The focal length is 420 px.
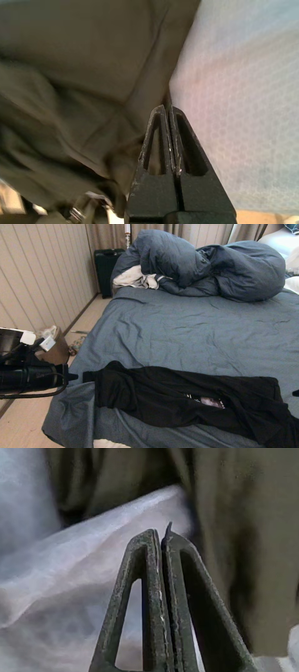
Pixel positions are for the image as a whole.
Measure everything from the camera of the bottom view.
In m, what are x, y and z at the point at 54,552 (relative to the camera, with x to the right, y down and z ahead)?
(-0.038, -0.003, 0.165)

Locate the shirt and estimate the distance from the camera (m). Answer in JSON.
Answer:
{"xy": [289, 482], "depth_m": 0.202}

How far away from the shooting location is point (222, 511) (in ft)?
0.630

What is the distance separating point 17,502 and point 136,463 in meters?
0.054

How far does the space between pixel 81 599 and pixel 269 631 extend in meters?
0.094

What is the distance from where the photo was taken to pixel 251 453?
0.188 m

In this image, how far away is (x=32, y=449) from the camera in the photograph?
18.0 cm

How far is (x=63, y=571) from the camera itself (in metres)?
0.168

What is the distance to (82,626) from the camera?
20.2 centimetres

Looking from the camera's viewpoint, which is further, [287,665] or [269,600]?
[287,665]

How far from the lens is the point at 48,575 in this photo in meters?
0.164

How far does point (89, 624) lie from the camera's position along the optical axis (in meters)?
0.203

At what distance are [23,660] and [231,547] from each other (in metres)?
0.119

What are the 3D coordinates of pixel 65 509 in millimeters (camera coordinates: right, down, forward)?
(-38, -22, 185)

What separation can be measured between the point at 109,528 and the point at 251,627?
8.9cm

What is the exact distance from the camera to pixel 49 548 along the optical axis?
166mm
